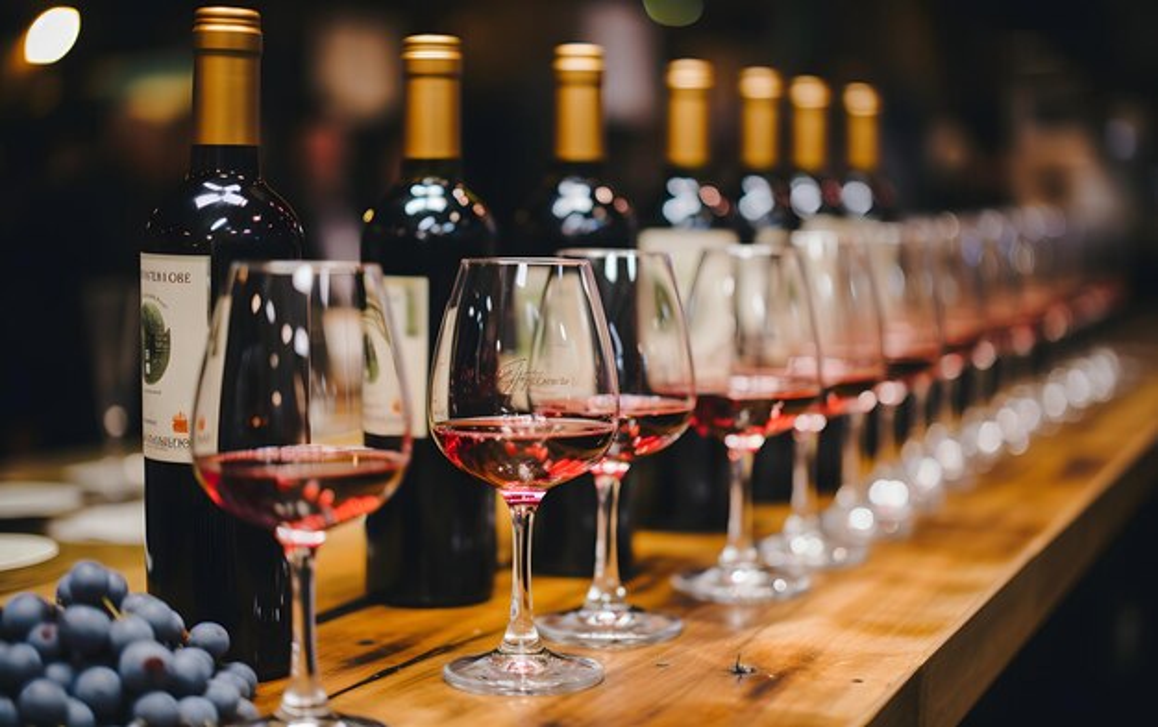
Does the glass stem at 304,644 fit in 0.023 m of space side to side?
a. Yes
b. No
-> a.
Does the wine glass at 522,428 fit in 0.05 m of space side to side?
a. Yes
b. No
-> b.
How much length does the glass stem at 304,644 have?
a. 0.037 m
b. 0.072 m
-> b.
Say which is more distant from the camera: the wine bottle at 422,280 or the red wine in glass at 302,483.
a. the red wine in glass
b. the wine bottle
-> b.
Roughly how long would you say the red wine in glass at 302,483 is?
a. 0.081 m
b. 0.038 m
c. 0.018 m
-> a.
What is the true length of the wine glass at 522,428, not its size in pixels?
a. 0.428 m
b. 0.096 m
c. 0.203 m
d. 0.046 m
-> c.
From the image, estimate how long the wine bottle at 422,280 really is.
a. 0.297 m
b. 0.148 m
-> a.
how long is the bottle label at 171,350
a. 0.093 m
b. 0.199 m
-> a.
